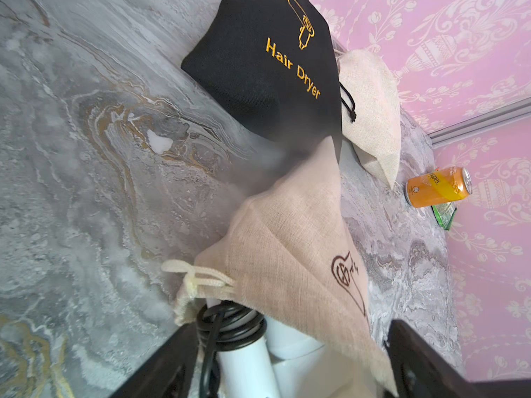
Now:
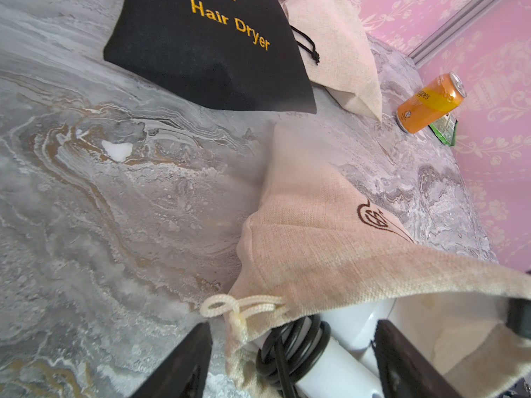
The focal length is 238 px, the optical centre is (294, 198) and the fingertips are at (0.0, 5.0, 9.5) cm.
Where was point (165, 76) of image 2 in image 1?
[225, 96]
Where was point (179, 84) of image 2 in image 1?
[233, 105]
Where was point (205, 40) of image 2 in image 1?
[269, 78]
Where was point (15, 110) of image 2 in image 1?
[84, 79]
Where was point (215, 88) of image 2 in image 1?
[261, 117]
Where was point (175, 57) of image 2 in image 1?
[239, 84]
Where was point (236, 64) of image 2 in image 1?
[287, 104]
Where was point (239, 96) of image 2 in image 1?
[279, 130]
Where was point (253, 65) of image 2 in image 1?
[300, 108]
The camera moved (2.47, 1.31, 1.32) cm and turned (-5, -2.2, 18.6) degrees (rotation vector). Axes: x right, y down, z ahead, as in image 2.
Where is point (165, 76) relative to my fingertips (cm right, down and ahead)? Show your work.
In image 1: (225, 96)
Lens distortion: small, but non-square pixels can throw off triangulation
Depth: about 19.3 cm
Right of the camera: about -10.5 cm
Down from the camera: about -9.3 cm
From the fingertips = (right, down, depth) - fingertips = (-10.5, -9.3, 19.3) - (0.0, 5.0, 9.5) = (-10.5, -14.3, 9.8) cm
If I closed now, would that point be between the fingertips? no
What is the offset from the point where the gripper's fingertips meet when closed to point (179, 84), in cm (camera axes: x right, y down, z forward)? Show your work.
In image 1: (233, 105)
Lens distortion: small, but non-square pixels can throw off triangulation
Depth: about 20.7 cm
Right of the camera: about -10.0 cm
Down from the camera: about -9.3 cm
From the fingertips = (right, down, depth) - fingertips = (-10.0, -9.3, 20.7) - (0.0, 5.0, 9.5) = (-10.0, -14.3, 11.2) cm
If I closed now, would that point be between the fingertips? no
